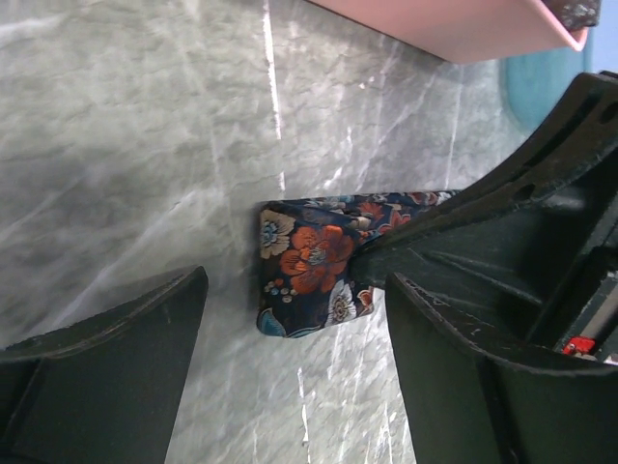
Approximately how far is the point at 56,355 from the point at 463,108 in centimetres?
33.7

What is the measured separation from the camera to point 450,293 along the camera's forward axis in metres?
0.165

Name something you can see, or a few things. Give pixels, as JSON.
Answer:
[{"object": "tie", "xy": [309, 261]}]

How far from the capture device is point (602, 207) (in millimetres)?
122

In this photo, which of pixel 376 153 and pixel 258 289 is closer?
pixel 258 289

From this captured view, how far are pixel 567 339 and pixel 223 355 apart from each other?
0.442 ft

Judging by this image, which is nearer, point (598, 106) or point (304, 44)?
point (598, 106)

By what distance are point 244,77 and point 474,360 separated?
14.3 centimetres

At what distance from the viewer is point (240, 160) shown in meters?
0.165

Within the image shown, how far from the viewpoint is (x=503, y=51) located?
0.838ft

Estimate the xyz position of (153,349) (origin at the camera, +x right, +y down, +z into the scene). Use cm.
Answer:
(-4.2, 3.1, 10.2)

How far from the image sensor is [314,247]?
0.166 m

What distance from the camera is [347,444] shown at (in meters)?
0.236

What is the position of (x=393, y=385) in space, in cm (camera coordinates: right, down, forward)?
(6.2, 10.8, 27.0)

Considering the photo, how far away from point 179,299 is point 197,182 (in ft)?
0.169

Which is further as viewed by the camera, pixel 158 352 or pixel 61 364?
pixel 158 352

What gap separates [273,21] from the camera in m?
0.172

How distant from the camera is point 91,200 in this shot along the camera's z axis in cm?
12.4
